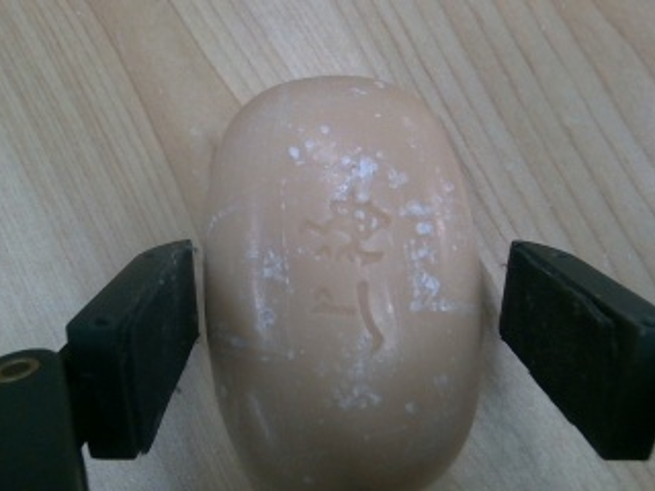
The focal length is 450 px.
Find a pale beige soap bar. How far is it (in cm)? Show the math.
Pixel: (342, 275)
Edges: (207, 284), (477, 284)
Size in pixels = 477 - 207 = 270 px
Real size ~ 4.6 cm
Distance from the camera = focal length * real size / size in pixels = 450 * 4.6 / 270 = 7.7 cm
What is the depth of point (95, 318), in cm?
6.3
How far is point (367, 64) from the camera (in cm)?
11.9
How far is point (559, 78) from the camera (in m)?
0.12
